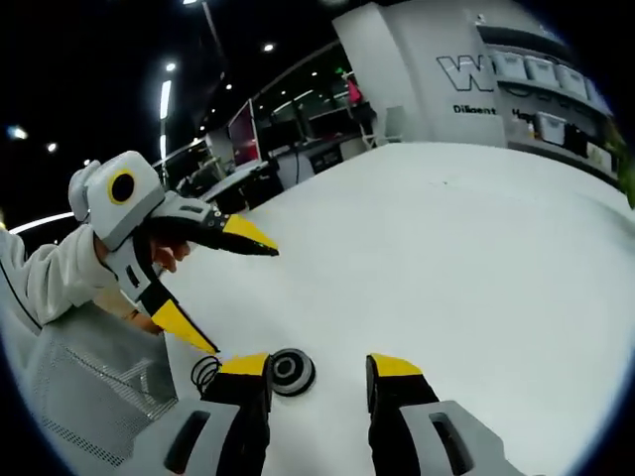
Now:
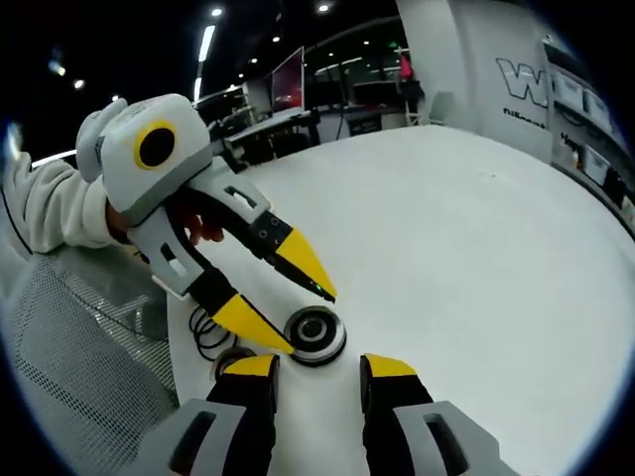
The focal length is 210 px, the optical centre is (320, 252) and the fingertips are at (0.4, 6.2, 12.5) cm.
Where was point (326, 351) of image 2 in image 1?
[297, 383]
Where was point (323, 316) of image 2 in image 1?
[293, 356]
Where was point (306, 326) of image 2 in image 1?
[280, 366]
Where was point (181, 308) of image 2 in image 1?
[180, 360]
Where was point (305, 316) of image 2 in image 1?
[278, 358]
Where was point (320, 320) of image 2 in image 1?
[290, 360]
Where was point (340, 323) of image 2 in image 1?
[307, 360]
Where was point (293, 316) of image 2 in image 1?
[269, 359]
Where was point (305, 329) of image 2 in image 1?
[279, 368]
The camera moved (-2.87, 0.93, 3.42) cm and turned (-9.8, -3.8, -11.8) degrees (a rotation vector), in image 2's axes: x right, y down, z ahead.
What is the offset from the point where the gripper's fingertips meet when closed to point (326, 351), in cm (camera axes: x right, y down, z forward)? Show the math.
In image 1: (297, 383)
Lens distortion: too large to triangulate
Depth: about 11.9 cm
Right of the camera: about 0.4 cm
Down from the camera: about 6.1 cm
From the fingertips = (right, down, depth) - fingertips = (0.4, 6.1, 11.9) - (0.4, 6.2, 12.5) = (0.0, -0.1, -0.6) cm
If I closed now, would that point be between the fingertips? yes
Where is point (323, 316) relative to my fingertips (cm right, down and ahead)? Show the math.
In image 1: (293, 356)
Lens distortion: too large to triangulate
Depth: about 13.6 cm
Right of the camera: about 0.3 cm
Down from the camera: about 4.3 cm
From the fingertips = (right, down, depth) - fingertips = (0.3, 4.3, 13.6) - (0.4, 6.2, 12.5) = (-0.1, -1.9, 1.1) cm
If I closed now, would that point be between the fingertips? no
